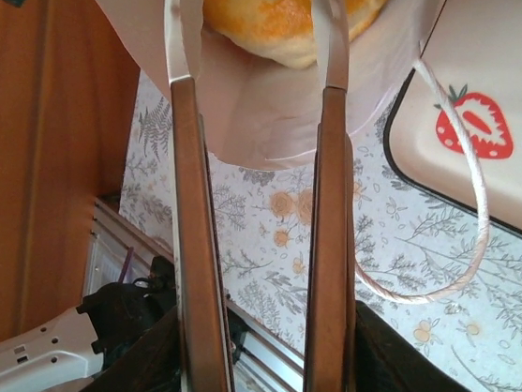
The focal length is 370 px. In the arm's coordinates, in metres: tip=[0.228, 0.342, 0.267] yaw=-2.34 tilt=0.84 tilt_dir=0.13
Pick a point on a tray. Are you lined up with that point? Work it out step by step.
Tray: pixel (512, 53)
Where the gripper would land, going straight down: (267, 319)
Offset right in the image: about 0.027 m
Offset up in the image: about 0.136 m
Image right, in the arm's axes = (cos(yaw), sin(yaw)) = (cos(-2.34), sin(-2.34)) = (-0.696, -0.718)
Image up, in the arm's axes = (-sin(yaw), cos(yaw)) = (0.718, -0.696)
Move = offset right * image right + offset up * image up = 0.027 * (-0.696, -0.718) + 0.136 * (0.718, -0.696) = (0.079, -0.114) m
New position = tip + move = (0.228, 0.342) + (0.079, -0.114) = (0.307, 0.228) m
Length of the move = sqrt(0.079^2 + (-0.114)^2) = 0.139 m
Lined up (within 0.02 m)? 0.139 >= 0.02, so no
